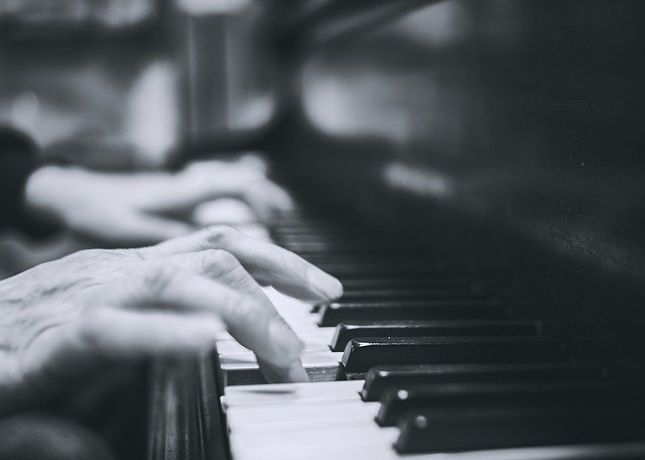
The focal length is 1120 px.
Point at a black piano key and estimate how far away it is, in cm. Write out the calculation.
Position in the image: (498, 395)
Edges: (381, 404), (635, 387)
Apparent size = √((635 − 381)² + (404 − 387)²) = 255 px
True size ≈ 8.4 cm
Depth = focal length × true size ÷ apparent size = 1120 × 8.4 ÷ 255 = 36.9 cm
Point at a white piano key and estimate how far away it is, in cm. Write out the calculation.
Position in the image: (297, 416)
Edges: (227, 420), (378, 410)
Apparent size = √((378 − 227)² + (420 − 410)²) = 151 px
True size ≈ 5.1 cm
Depth = focal length × true size ÷ apparent size = 1120 × 5.1 ÷ 151 = 37.8 cm
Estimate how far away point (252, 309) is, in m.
0.379
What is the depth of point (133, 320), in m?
0.354
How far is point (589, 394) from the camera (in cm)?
37.8
